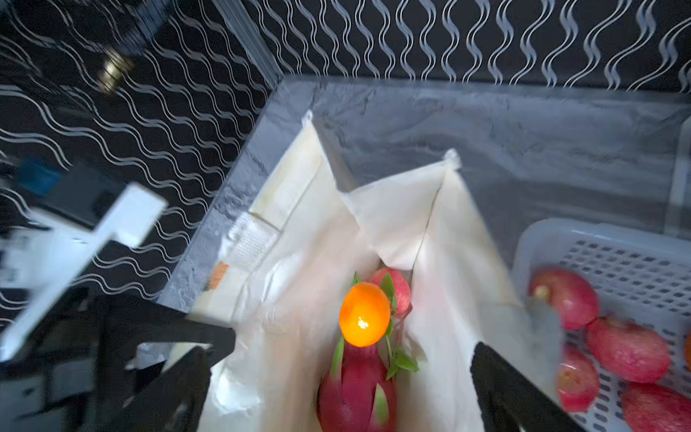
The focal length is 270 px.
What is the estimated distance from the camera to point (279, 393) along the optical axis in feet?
0.789

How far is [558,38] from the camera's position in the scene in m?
0.411

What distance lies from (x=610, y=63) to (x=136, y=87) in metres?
0.788

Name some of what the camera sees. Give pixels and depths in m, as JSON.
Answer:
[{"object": "orange", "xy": [364, 313], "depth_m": 0.284}, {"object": "dragon fruit", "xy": [356, 399], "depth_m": 0.289}]

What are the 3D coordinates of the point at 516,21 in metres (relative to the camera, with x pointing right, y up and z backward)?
(0.266, 0.283, -0.413)

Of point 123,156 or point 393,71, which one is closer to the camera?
point 123,156

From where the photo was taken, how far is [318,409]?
1.004 ft

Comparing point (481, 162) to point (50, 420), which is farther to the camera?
point (481, 162)

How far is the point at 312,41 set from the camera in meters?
0.599

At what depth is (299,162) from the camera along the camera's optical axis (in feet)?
0.622

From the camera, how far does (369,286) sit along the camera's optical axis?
0.997 feet

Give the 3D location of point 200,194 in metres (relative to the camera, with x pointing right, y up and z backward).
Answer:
(-0.348, 0.049, -0.637)

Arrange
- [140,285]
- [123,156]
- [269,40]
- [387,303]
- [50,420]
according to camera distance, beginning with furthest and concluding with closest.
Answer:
[269,40], [140,285], [123,156], [387,303], [50,420]

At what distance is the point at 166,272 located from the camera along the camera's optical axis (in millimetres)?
602

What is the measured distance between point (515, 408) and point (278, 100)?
700mm

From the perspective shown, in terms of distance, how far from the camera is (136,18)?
0.396 m

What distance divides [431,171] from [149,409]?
159mm

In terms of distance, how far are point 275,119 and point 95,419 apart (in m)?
0.602
